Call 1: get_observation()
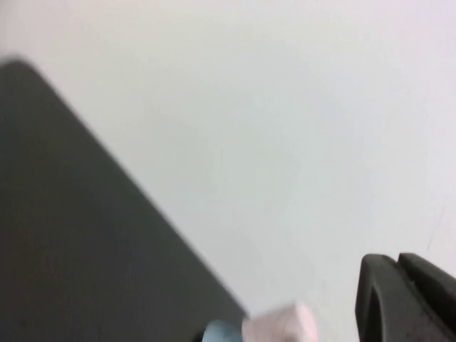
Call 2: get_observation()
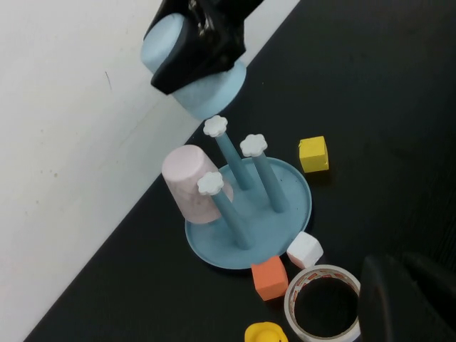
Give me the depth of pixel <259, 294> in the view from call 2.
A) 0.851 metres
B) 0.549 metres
B) 0.549 metres
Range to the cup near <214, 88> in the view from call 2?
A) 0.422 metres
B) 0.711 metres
A) 0.422 metres
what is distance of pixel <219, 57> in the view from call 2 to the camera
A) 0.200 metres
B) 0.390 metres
B) 0.390 metres
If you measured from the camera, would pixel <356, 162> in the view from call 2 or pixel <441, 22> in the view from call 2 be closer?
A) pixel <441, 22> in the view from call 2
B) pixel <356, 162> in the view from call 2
B) pixel <356, 162> in the view from call 2
